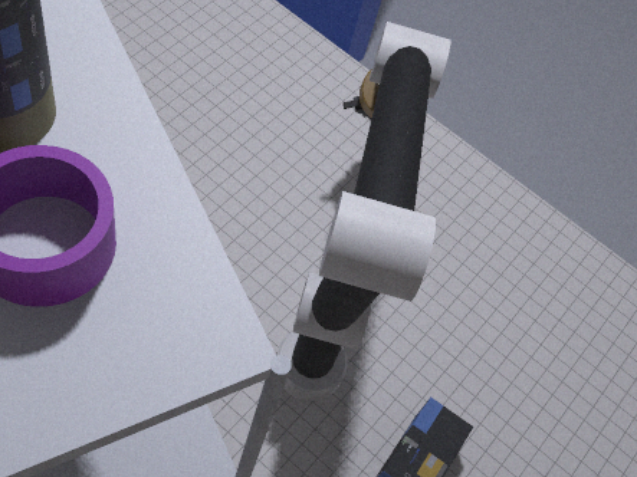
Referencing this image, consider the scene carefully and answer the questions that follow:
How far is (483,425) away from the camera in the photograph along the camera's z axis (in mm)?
1220

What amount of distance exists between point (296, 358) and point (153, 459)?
0.367 meters

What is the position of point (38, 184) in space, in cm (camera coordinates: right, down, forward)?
(-19.1, -3.7, 59.0)

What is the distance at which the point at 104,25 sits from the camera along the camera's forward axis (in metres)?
0.691

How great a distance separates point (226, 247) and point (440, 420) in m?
0.407

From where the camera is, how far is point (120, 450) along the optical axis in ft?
2.666

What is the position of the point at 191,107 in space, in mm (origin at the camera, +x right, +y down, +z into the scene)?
(-208, -216, 1417)

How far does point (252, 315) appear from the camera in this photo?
0.584 metres

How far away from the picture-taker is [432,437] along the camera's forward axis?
1.116 metres

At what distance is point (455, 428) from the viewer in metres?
1.127

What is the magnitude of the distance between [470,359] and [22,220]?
0.823 meters

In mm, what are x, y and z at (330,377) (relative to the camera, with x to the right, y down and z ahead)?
(16, 189, 1181)

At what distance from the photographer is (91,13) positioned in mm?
695

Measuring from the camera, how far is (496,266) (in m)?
1.359

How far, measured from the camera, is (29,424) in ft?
1.716
